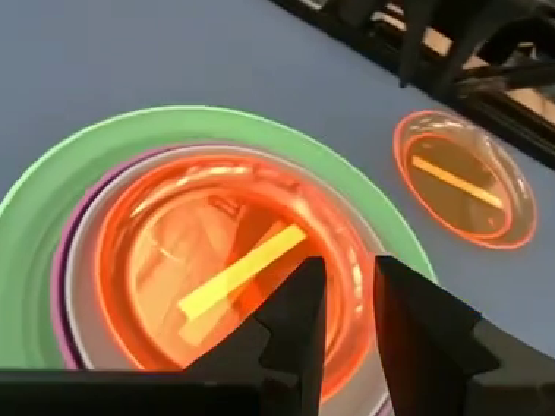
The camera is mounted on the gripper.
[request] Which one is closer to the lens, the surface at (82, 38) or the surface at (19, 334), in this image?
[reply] surface at (19, 334)
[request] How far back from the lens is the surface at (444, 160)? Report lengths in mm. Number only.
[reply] 452
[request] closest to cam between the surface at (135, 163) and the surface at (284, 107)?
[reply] surface at (135, 163)
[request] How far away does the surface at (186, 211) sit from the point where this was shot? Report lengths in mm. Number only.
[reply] 280
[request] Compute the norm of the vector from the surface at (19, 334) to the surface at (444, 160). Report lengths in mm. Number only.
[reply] 379
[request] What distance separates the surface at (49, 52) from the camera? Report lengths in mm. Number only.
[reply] 346
